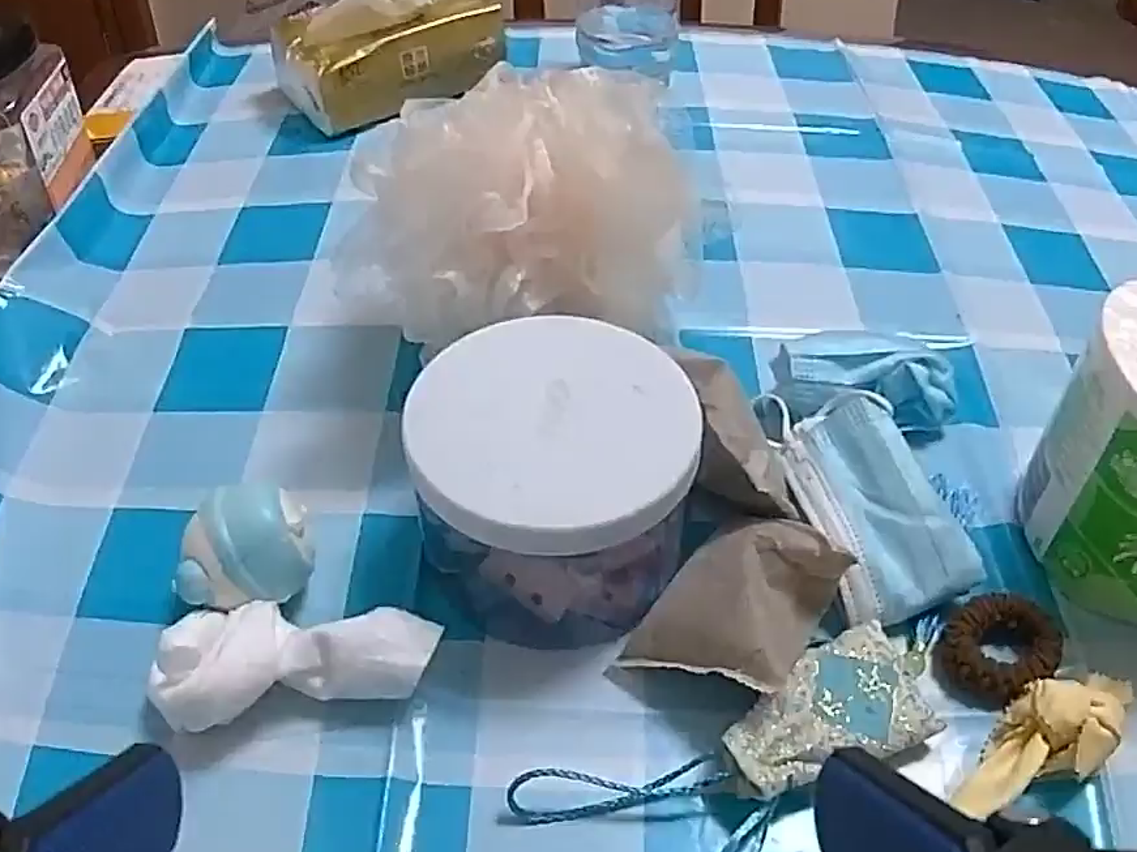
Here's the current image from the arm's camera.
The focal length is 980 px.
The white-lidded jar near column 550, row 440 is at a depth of 30.5 centimeters.
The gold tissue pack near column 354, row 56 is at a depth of 53.8 centimeters.
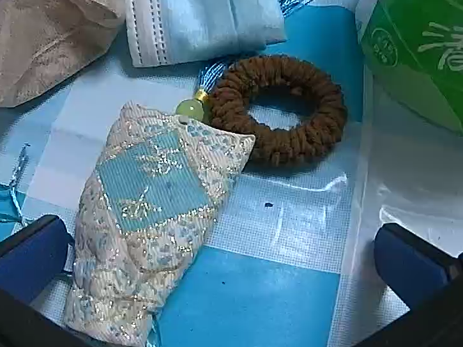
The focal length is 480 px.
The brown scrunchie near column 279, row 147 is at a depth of 15.5 centimeters.
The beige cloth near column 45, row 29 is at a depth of 16.5 centimeters.
